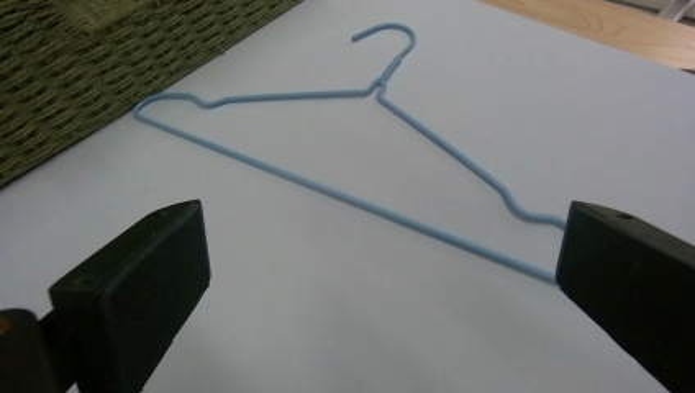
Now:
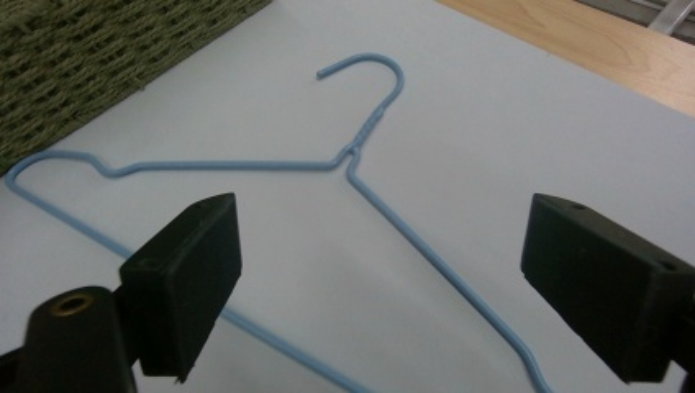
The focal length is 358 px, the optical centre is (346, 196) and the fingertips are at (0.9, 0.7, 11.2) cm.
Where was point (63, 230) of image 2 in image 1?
[176, 140]
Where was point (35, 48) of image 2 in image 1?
[161, 18]
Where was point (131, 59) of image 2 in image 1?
[217, 31]
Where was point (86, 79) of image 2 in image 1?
[188, 43]
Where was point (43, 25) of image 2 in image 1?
[168, 2]
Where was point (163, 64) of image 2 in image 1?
[237, 36]
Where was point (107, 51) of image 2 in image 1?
[203, 23]
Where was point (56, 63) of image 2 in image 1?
[172, 29]
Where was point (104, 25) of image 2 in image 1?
[203, 4]
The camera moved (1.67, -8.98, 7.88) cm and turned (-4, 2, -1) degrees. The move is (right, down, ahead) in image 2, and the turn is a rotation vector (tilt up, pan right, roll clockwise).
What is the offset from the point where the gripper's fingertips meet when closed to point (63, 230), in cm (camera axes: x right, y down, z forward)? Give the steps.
In image 1: (176, 140)
Lens distortion: small
Corrected for the turn = (176, 140) rotated by (4, -2, 1) degrees = (159, 110)
Parallax in y = 110 - 230 = -120 px
Pixels from centre = 110 - 196 = -86 px
Depth = (focal length × move down - pixels from centre × move ahead) / parallax = (358 × (-8.98) - (-86) × 7.88) / (-120) = (-3214.84 - (-677.68)) / (-120) = -2537.16 / (-120) = 21.1 cm
Right of the camera ≈ -16.9 cm
Down from the camera ≈ 2.0 cm
From the fingertips = (right, down, depth) - fingertips = (-16.9, 2.0, 21.1) - (0.9, 0.7, 11.2) = (-17.8, 1.3, 9.9) cm
Between the fingers? no
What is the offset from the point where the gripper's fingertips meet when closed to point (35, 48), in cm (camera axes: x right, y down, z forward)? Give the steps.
In image 1: (161, 18)
Lens distortion: small
Corrected for the turn = (161, 18) rotated by (4, -2, 1) degrees = (141, -22)
Parallax in x = 141 - 35 = 106 px
Pixels from centre = 141 - 346 = -205 px
Depth = (focal length × move right - pixels from centre × move ahead) / parallax = (358 × 1.67 - (-205) × 7.88) / 106 = (597.86 - (-1615.4)) / 106 = 2213.26 / 106 = 20.9 cm
Right of the camera ≈ -18.4 cm
Down from the camera ≈ -8.7 cm
From the fingertips = (right, down, depth) - fingertips = (-18.4, -8.7, 20.9) - (0.9, 0.7, 11.2) = (-19.3, -9.4, 9.7) cm
Between the fingers? no
